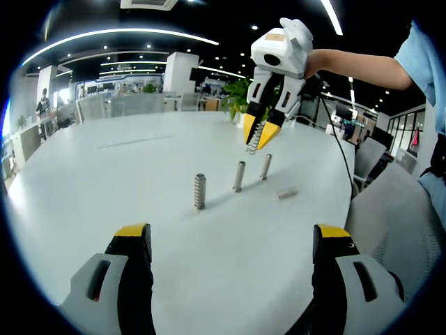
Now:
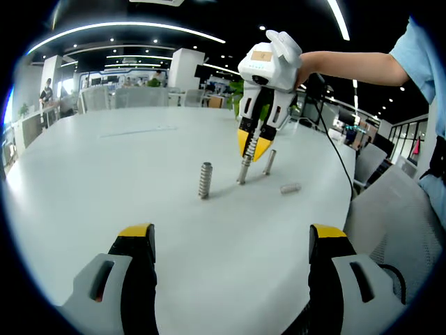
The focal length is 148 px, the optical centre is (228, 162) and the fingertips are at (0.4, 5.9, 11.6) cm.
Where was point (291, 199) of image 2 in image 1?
[289, 204]
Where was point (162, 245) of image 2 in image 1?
[160, 256]
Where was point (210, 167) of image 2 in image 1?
[203, 179]
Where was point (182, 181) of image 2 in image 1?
[177, 192]
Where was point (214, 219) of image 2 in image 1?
[211, 230]
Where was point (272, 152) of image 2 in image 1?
[268, 156]
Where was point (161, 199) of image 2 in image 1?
[157, 211]
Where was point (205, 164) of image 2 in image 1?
[198, 176]
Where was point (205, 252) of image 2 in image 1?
[204, 263]
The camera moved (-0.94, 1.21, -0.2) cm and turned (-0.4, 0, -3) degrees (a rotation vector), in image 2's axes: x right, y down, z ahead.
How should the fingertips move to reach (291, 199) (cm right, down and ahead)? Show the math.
In image 1: (289, 204)
Lens distortion: small
With the camera's turn undone = (289, 204) rotated by (0.4, 0, 3) degrees = (287, 206)
Parallax in y = 206 - 199 = 7 px, too small to triangulate
Depth ~ 25.4 cm
Right of the camera ~ 11.8 cm
Down from the camera ~ 7.0 cm
From the fingertips = (right, down, depth) - fingertips = (11.8, 7.0, 25.4) - (0.4, 5.9, 11.6) = (11.4, 1.1, 13.8) cm
Between the fingers? no
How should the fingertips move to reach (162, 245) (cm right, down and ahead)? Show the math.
In image 1: (160, 256)
Lens distortion: too large to triangulate
Depth ~ 13.2 cm
Right of the camera ~ -7.3 cm
Down from the camera ~ 9.1 cm
From the fingertips = (right, down, depth) - fingertips = (-7.3, 9.1, 13.2) - (0.4, 5.9, 11.6) = (-7.7, 3.2, 1.6) cm
Between the fingers? no
